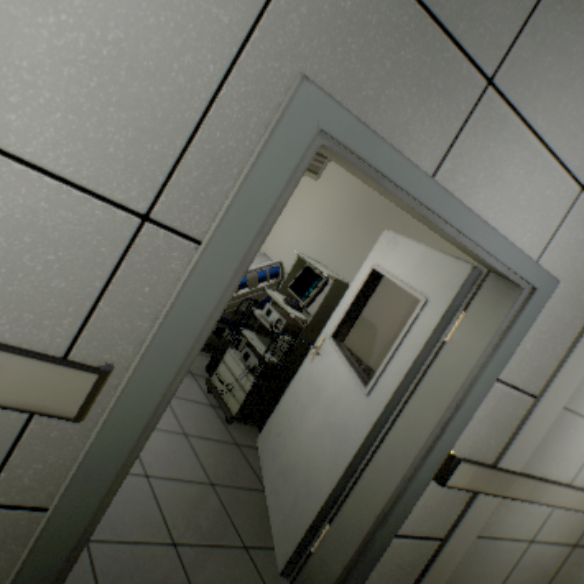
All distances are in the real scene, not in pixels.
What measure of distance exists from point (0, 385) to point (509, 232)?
2058 millimetres

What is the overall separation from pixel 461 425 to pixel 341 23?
2071 millimetres

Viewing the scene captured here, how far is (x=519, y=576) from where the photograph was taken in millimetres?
4220

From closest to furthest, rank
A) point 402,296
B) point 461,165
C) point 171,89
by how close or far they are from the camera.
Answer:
point 171,89 → point 461,165 → point 402,296

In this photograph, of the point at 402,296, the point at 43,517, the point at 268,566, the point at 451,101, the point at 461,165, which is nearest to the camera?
the point at 43,517

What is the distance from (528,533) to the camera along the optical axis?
3.97 meters

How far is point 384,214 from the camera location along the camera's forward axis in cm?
503

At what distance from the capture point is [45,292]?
141 centimetres

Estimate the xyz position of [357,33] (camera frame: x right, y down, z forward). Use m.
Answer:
(0.20, -0.79, 1.55)

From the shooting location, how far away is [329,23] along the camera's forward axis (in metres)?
1.49

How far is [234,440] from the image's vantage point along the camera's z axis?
432cm

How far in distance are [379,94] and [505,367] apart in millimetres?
1755

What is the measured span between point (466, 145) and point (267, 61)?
0.92m

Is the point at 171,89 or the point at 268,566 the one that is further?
the point at 268,566

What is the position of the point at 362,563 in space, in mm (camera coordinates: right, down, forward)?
(350, 1368, 2875)

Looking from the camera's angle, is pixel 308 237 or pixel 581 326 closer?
pixel 581 326

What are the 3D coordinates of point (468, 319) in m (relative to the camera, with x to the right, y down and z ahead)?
(0.89, 0.12, 2.76)

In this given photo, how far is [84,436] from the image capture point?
169 centimetres

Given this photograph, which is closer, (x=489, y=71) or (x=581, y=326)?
(x=489, y=71)

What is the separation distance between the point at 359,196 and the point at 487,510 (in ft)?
9.99

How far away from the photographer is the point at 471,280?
2841 millimetres

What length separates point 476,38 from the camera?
1796 millimetres

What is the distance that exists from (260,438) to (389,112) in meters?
3.25
